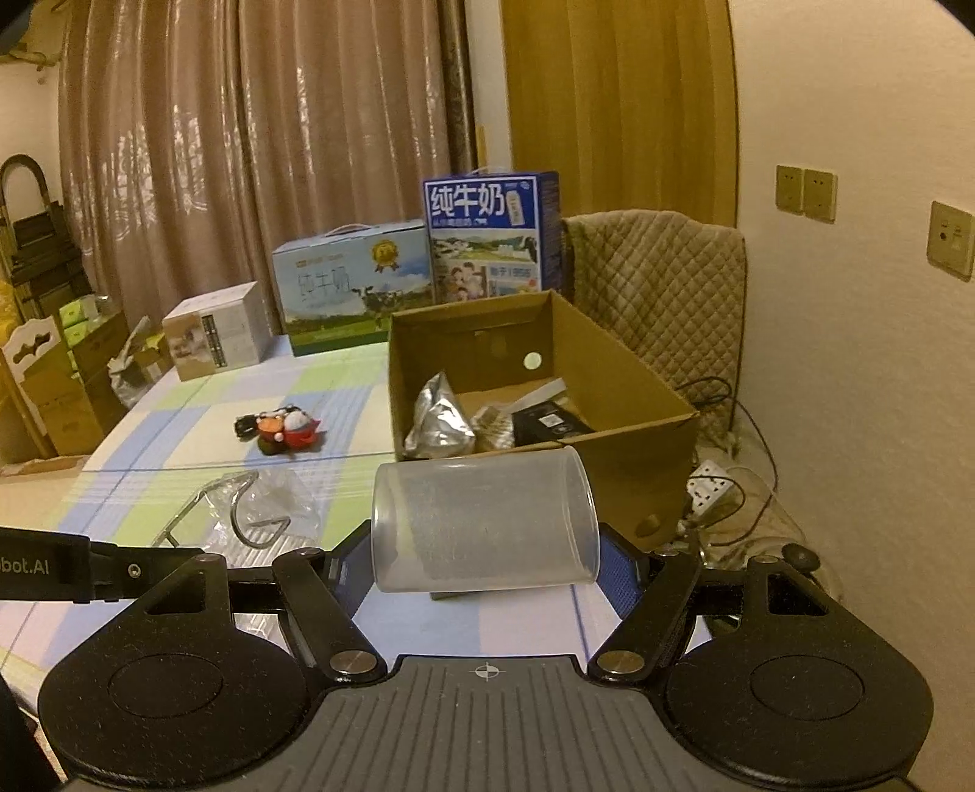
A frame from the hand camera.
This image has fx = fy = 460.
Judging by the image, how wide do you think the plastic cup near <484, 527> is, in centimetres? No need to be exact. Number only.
4
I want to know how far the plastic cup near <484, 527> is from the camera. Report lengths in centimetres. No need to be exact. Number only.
12
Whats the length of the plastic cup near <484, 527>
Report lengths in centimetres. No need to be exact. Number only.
6
